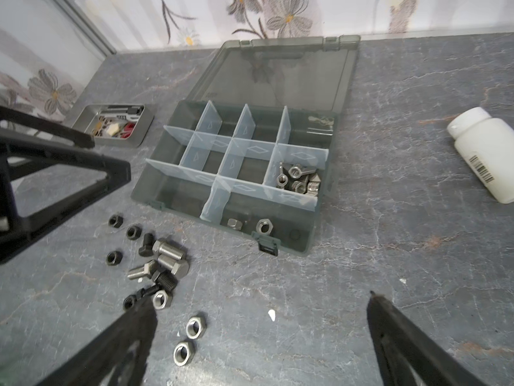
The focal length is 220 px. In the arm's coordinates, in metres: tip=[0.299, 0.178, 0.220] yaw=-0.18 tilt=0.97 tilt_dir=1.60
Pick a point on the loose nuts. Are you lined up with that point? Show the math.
Loose nuts: pixel (195, 326)
Going straight down, the gripper lands at: (305, 310)
Offset right in the picture ≈ -0.152 m
Offset up in the picture ≈ -0.021 m
Picture right, in the arm's axes = (cos(yaw), sin(yaw)) = (cos(-0.18), sin(-0.18)) = (0.984, -0.179)
Picture up, in the arm's axes = (-sin(yaw), cos(yaw)) = (0.179, 0.984)
Move = offset right * picture right + offset up * picture up = -0.152 * (0.984, -0.179) + (-0.021) * (0.179, 0.984) = (-0.153, 0.007) m
Goal = tip + move = (0.299, 0.178) + (-0.153, 0.007) = (0.146, 0.185) m
Length of the move = sqrt((-0.153)^2 + 0.007^2) = 0.153 m
Lined up (within 0.02 m)? 0.153 >= 0.02, so no
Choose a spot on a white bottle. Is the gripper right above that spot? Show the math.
White bottle: pixel (512, 160)
Going straight down, the gripper lands at: (305, 310)
Offset right in the picture ≈ 0.237 m
Offset up in the picture ≈ 0.136 m
Picture right, in the arm's axes = (cos(yaw), sin(yaw)) = (cos(-0.18), sin(-0.18)) = (0.984, -0.179)
Picture up, in the arm's axes = (-sin(yaw), cos(yaw)) = (0.179, 0.984)
Move = offset right * picture right + offset up * picture up = 0.237 * (0.984, -0.179) + 0.136 * (0.179, 0.984) = (0.258, 0.091) m
Goal = tip + move = (0.299, 0.178) + (0.258, 0.091) = (0.557, 0.269) m
Length of the move = sqrt(0.258^2 + 0.091^2) = 0.274 m
Lined up (within 0.02 m)? 0.274 >= 0.02, so no
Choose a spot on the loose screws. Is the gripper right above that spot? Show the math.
Loose screws: pixel (171, 251)
Going straight down, the gripper lands at: (305, 310)
Offset right in the picture ≈ -0.196 m
Offset up in the picture ≈ 0.072 m
Picture right, in the arm's axes = (cos(yaw), sin(yaw)) = (cos(-0.18), sin(-0.18)) = (0.984, -0.179)
Picture up, in the arm's axes = (-sin(yaw), cos(yaw)) = (0.179, 0.984)
Move = offset right * picture right + offset up * picture up = -0.196 * (0.984, -0.179) + 0.072 * (0.179, 0.984) = (-0.180, 0.106) m
Goal = tip + move = (0.299, 0.178) + (-0.180, 0.106) = (0.119, 0.284) m
Length of the move = sqrt((-0.180)^2 + 0.106^2) = 0.209 m
Lined up (within 0.02 m)? 0.209 >= 0.02, so no
